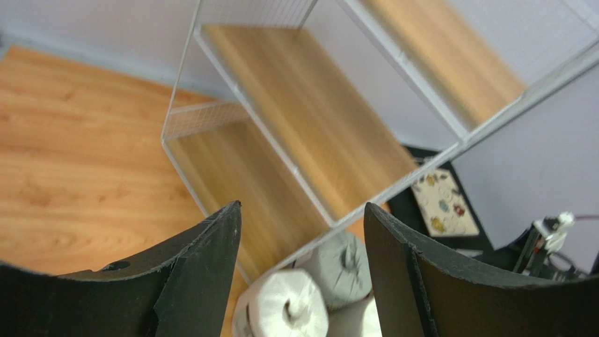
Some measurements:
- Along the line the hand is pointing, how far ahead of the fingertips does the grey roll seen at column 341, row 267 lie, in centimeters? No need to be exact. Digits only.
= 10
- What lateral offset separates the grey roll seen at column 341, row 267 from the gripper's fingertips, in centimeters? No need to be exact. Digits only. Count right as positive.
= 5
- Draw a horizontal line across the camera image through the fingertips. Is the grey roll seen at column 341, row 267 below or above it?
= below
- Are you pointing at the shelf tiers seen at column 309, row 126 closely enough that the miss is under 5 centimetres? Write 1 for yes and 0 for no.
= 0
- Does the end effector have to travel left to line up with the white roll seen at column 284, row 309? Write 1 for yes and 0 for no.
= 1
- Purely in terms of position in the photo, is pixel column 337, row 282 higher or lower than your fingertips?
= lower
